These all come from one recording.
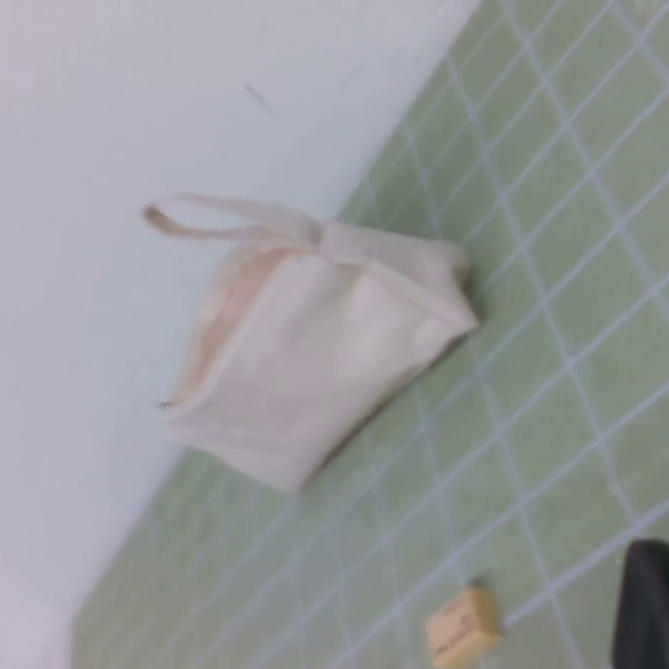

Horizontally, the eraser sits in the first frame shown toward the right.
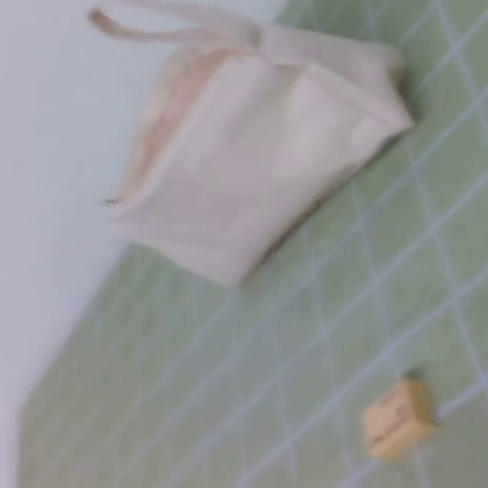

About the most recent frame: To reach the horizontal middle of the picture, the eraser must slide left.
